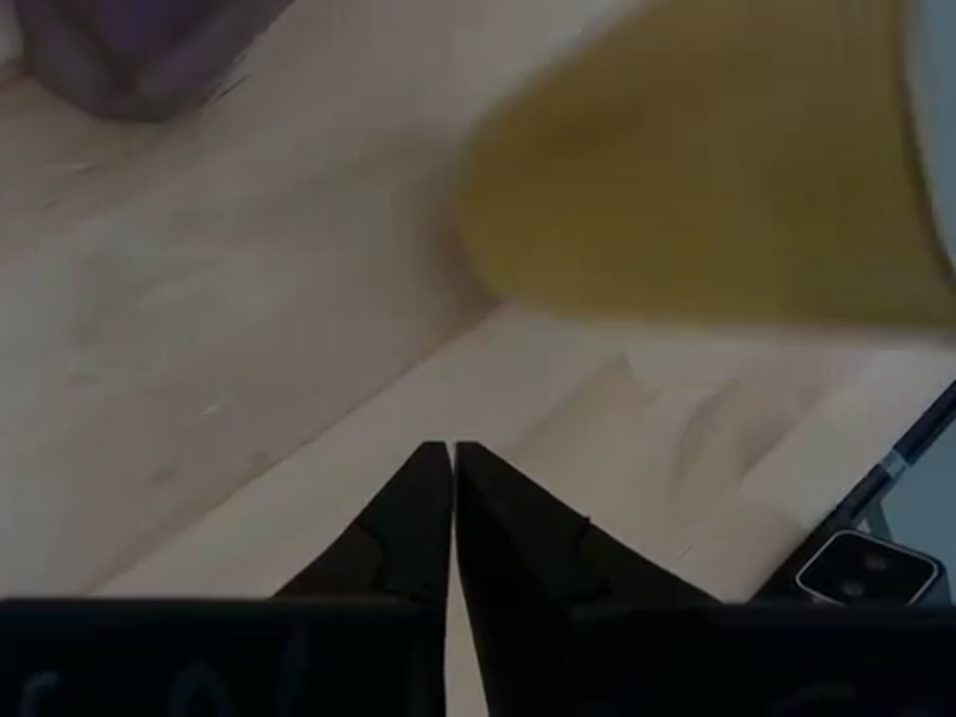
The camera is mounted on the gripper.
How far must the end effector travel sideways and vertically to aim directly at the mug at pixel (710, 182)?

right by 52 mm; up by 46 mm

If the gripper moves 20 mm in the direction it points, is it still short of the mug at pixel (710, 182), or not? Reply YES or NO.

YES

